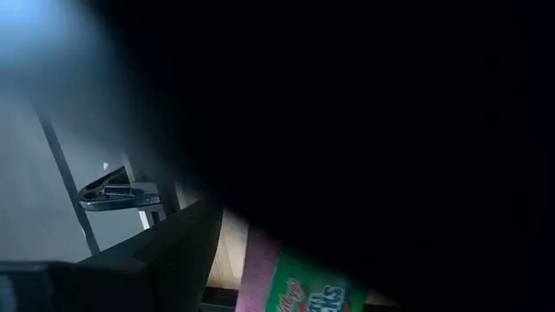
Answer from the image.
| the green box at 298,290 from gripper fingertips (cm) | 3.4 |
